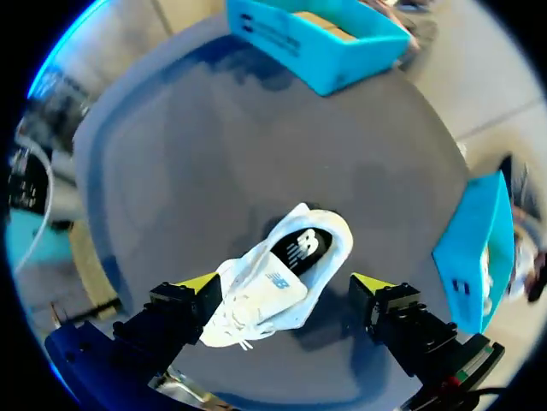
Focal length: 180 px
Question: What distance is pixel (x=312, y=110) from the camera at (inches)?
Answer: Around 11.8 inches

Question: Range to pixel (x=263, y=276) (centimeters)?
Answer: Around 18.7 centimeters

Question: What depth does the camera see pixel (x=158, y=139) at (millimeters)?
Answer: Around 277 millimeters

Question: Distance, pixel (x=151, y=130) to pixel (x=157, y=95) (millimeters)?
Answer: Around 107 millimeters

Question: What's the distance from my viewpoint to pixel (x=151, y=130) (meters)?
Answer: Around 0.277 meters

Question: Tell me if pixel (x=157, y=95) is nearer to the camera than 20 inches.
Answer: Yes

